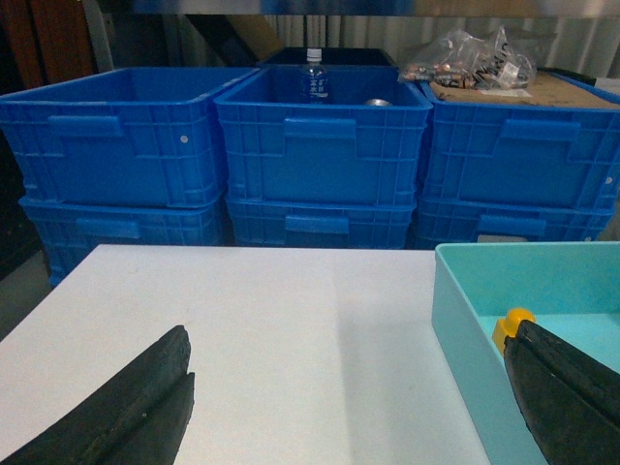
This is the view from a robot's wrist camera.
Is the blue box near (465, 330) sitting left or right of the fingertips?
Right.
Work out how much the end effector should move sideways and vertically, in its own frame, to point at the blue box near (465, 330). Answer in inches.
Right by 5.0 in / down by 7.1 in.
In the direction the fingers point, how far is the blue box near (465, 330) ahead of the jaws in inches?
7.5 in.
